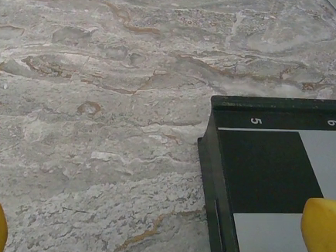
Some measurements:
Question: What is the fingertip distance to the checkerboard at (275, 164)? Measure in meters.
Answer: 0.068 meters

